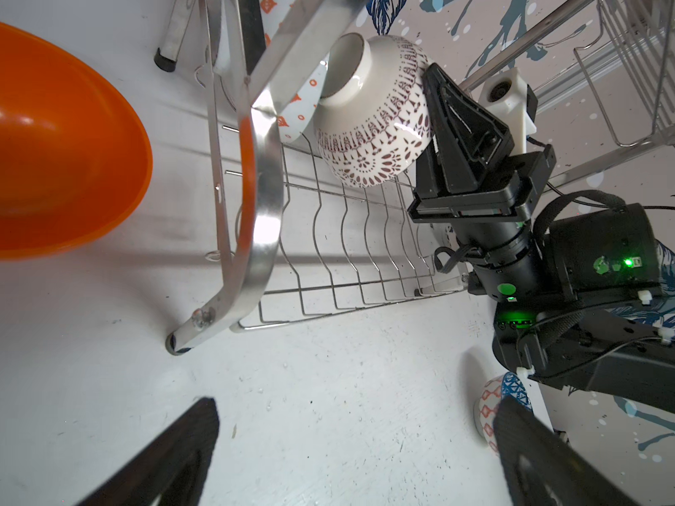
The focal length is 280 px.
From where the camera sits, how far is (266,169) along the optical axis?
0.106 meters

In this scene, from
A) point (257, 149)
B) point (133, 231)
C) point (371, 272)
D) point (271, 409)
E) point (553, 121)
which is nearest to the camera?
point (257, 149)

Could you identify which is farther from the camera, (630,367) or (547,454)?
(630,367)

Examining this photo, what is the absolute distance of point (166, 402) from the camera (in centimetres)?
19.2

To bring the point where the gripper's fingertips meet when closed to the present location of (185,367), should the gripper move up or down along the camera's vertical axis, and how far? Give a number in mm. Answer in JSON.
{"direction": "down", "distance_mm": 24}

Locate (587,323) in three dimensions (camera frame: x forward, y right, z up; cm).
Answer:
(24.3, 22.5, -5.9)

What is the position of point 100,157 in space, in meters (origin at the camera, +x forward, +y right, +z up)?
(0.178, -0.141, 0.054)

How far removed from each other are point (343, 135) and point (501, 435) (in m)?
0.179

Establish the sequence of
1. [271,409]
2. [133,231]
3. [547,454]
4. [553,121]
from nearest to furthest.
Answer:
[547,454], [133,231], [271,409], [553,121]

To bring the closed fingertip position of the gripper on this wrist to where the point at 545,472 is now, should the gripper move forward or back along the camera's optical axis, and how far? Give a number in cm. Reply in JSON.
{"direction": "back", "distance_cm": 2.7}

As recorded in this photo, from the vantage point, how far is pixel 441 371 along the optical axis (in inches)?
15.64

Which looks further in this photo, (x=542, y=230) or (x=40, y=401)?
(x=542, y=230)

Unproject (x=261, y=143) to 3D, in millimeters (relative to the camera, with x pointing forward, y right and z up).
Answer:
(107, -28, 38)

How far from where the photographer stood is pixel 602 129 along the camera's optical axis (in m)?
0.587

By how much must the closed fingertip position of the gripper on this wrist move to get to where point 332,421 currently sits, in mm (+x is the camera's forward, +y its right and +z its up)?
(169, -9, -95)

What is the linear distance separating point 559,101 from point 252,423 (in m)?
0.867

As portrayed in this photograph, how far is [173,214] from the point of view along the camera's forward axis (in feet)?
0.748

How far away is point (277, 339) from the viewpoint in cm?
25.3

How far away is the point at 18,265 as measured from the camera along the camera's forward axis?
168mm

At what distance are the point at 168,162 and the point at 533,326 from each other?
0.331 m

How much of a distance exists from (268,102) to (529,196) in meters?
0.166

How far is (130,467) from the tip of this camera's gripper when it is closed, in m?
0.058

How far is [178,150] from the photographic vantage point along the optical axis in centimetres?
24.6

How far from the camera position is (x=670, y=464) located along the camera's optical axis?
1.721ft

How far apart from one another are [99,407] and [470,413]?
1.422 ft

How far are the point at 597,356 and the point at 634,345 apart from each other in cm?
3.3
